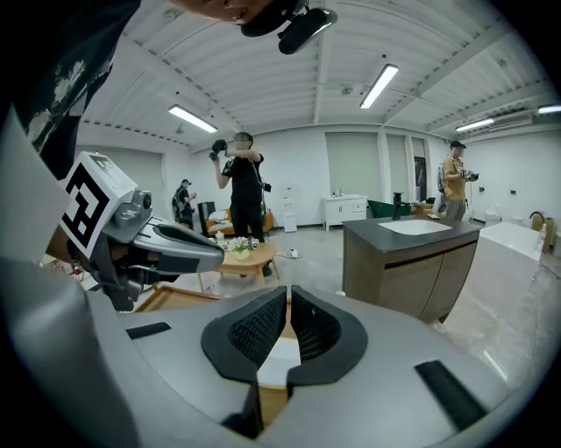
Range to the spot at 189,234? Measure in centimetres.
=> It's roughly 14.5 centimetres from the lens.
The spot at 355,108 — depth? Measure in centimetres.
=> That's 213.9 centimetres.
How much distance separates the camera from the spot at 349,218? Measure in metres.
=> It's roughly 2.846 metres from the lens.
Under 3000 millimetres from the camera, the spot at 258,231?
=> yes
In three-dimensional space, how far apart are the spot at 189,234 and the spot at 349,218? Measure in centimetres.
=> Best guess: 309.9 centimetres.
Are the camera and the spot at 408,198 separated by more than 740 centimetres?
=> no
